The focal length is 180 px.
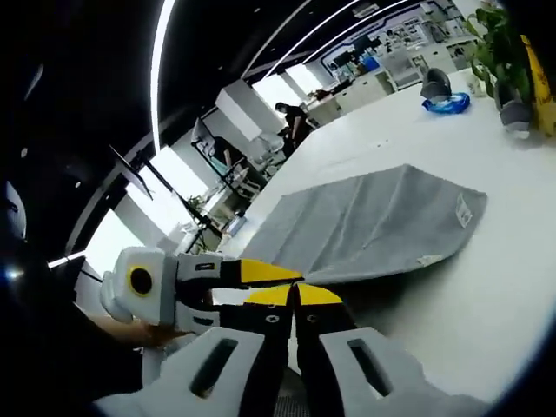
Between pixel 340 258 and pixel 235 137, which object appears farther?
pixel 235 137

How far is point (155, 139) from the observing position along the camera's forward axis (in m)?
2.870

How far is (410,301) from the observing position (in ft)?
0.550

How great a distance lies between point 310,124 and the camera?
273.1cm

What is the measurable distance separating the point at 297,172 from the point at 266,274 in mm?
726

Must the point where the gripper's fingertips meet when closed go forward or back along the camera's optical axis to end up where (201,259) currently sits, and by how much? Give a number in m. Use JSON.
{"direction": "forward", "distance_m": 0.025}

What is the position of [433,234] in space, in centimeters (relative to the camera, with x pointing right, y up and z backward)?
(21.1, -4.8, -20.2)

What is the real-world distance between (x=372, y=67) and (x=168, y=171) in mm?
5017

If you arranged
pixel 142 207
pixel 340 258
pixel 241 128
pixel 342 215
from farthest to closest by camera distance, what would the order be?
pixel 241 128 → pixel 142 207 → pixel 342 215 → pixel 340 258

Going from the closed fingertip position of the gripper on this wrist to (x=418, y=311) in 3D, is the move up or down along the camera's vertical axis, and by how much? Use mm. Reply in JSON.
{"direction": "down", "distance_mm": 76}

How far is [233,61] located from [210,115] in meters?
1.742

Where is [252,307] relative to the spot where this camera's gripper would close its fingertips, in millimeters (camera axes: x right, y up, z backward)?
(-28, 5, 52)

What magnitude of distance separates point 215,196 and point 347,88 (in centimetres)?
260.6

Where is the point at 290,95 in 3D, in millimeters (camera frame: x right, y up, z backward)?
(66, 3386, -5188)

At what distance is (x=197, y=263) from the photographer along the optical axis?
0.150 metres

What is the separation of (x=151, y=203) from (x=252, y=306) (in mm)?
4745

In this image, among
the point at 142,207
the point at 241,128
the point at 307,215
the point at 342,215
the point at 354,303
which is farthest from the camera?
the point at 241,128

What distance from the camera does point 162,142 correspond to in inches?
146.14

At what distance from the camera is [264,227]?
2.079 ft

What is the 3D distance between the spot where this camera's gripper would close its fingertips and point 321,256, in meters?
0.228

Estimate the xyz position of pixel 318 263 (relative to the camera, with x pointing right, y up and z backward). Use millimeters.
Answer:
(57, -118, -335)

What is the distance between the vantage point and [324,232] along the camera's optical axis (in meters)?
0.395

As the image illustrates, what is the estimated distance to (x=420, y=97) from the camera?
0.517 meters

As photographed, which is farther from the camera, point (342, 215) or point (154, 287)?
point (342, 215)

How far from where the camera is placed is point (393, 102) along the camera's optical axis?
681mm

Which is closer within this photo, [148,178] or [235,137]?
[148,178]

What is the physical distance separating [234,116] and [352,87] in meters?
3.106
